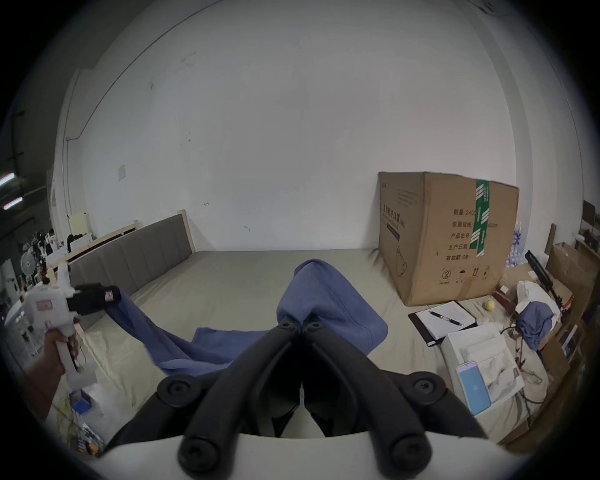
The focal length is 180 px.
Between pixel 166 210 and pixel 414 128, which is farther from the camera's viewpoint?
pixel 166 210

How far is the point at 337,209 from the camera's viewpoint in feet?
3.686

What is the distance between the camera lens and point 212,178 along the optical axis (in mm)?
1190

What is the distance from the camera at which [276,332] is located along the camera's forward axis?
8.4 cm

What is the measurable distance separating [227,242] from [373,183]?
1.164 metres

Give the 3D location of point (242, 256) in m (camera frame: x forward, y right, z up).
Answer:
(1.222, -0.406, -0.114)

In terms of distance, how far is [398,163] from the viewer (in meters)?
0.944

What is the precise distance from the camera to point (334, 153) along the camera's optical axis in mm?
1001

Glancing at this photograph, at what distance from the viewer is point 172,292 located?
31.33 inches

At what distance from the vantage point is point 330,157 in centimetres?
101.6

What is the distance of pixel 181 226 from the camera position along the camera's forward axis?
1279 millimetres

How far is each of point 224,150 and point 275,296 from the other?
3.445 feet

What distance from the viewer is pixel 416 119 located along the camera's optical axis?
2.648ft

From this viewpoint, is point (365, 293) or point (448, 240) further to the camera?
point (365, 293)

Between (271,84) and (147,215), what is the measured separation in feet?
5.689

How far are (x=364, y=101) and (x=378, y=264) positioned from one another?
1.010m

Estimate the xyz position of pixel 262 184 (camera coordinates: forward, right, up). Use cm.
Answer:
(115.0, -25.1, 37.6)

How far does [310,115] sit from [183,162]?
3.494 feet

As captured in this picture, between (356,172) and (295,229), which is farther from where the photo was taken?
(295,229)

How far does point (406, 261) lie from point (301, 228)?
73.2cm

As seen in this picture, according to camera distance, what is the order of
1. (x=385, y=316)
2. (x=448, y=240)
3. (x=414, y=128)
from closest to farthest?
(x=448, y=240)
(x=385, y=316)
(x=414, y=128)

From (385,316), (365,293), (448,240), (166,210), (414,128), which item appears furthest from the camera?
(166,210)

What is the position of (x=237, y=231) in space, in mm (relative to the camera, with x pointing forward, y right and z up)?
(1307, -475, 66)
